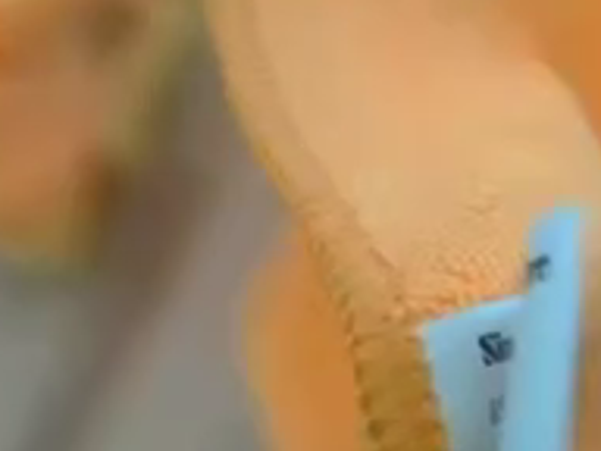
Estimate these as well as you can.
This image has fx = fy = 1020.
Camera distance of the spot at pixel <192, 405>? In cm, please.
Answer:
35.2
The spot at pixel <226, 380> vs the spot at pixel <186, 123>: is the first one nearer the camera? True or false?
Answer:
True
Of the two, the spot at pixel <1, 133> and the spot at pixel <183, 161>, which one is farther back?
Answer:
spot at pixel <183, 161>
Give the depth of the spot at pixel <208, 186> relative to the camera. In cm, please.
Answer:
39.5
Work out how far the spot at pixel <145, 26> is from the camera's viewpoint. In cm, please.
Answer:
41.0
